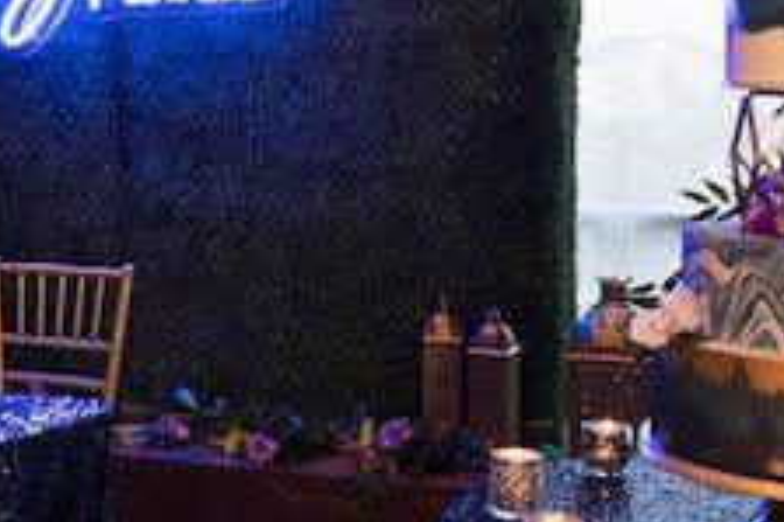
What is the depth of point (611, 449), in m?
2.62
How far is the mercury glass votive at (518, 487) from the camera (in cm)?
237.9
